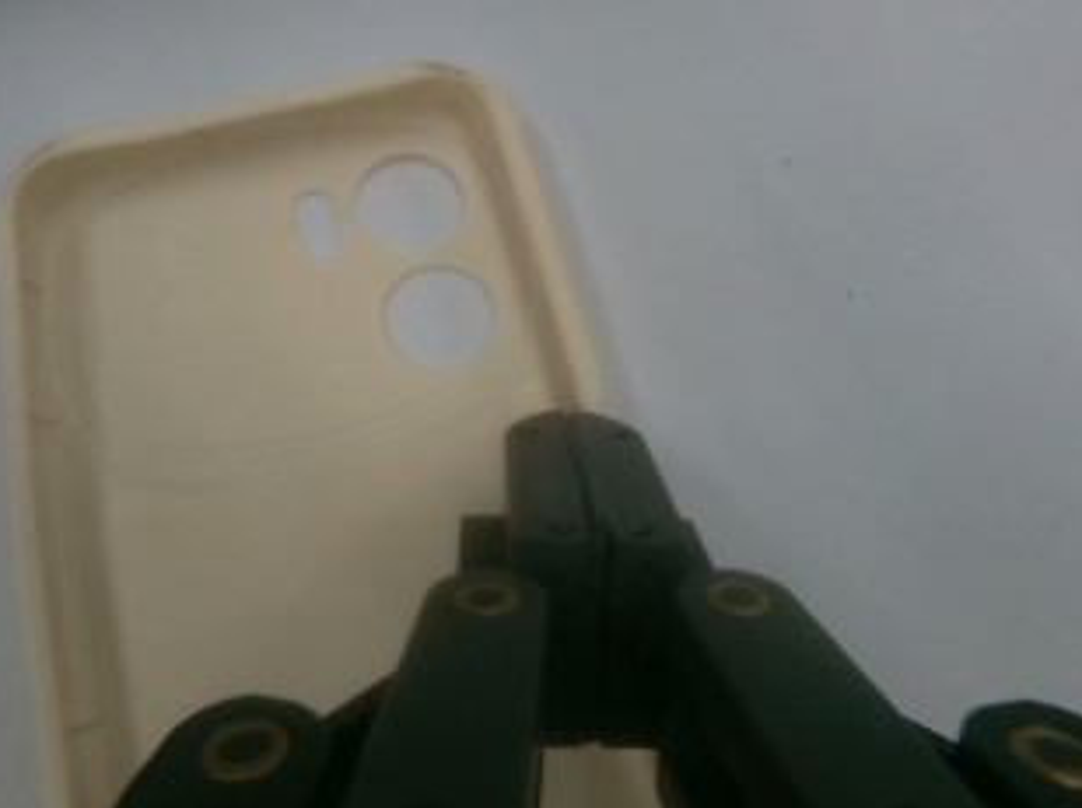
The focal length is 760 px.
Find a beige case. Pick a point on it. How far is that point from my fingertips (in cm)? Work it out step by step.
Where the fingertips would meet: at (556, 477), depth ≈ 11.2 cm
Beige case: at (257, 463), depth ≈ 9.8 cm
Forward = object depth - fingertip depth = 9.8 - 11.2 = -1.4 cm
Right of the fingertips ≈ -4.0 cm
Down from the fingertips ≈ -0.3 cm
Distance = √(forward² + right² + down²) = √((-1.4)² + (-4.0)² + (-0.3)²) = 4.2 cm
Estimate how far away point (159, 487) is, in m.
0.097
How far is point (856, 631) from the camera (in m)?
0.110
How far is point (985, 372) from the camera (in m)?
0.119
